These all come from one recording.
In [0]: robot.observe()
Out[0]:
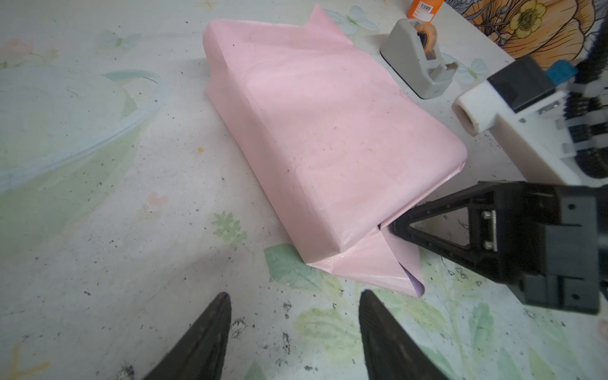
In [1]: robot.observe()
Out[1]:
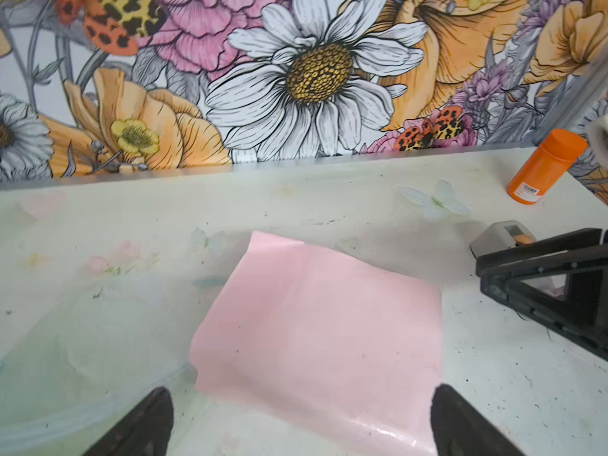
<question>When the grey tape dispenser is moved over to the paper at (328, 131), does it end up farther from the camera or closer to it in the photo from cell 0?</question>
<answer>Closer</answer>
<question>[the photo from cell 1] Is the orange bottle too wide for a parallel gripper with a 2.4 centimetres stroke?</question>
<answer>Yep</answer>
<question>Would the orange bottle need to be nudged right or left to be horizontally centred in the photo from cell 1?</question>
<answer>Left</answer>
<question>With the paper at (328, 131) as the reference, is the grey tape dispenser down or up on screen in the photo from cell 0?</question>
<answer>Up</answer>
